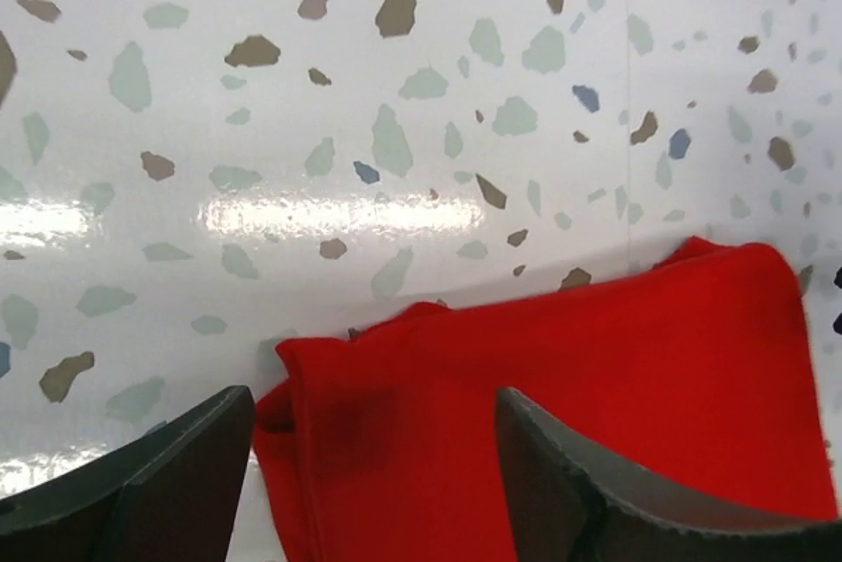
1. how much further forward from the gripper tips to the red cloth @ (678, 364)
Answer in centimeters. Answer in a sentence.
Along the tool axis, the red cloth @ (678, 364) sits beyond the tool tip by 5.8 centimeters.
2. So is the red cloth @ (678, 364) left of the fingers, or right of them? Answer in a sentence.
Relative to my fingers, the red cloth @ (678, 364) is on my right.
